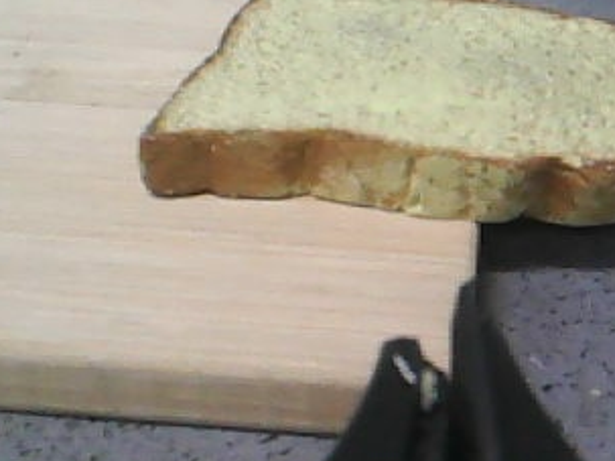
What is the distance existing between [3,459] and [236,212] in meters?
0.079

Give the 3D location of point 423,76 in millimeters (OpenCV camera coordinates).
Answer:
(34, -45, 289)

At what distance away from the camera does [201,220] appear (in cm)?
25.8

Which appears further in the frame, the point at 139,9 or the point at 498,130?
the point at 139,9

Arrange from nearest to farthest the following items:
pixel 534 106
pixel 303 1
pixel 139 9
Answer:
pixel 534 106 < pixel 303 1 < pixel 139 9

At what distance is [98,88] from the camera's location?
0.323 meters

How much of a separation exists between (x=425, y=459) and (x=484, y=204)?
0.168 m

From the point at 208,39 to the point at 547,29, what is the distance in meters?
0.120

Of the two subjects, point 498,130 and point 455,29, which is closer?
point 498,130

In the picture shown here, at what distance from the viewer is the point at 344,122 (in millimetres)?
263

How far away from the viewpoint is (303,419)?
0.700 feet

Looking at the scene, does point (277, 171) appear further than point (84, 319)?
Yes

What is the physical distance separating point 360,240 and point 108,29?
161 mm

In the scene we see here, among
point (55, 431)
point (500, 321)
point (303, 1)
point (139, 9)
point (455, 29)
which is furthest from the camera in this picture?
point (139, 9)

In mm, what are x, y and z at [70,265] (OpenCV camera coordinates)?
(-55, 8, 244)

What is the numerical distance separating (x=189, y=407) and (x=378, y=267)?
0.054 metres

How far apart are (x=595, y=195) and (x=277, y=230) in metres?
0.081

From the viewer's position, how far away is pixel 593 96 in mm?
279

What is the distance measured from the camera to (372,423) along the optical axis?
0.305ft

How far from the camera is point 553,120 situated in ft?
0.872

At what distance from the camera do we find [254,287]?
0.767 ft

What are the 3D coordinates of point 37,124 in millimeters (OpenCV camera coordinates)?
(-78, -31, 304)

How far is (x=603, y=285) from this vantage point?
0.258 metres
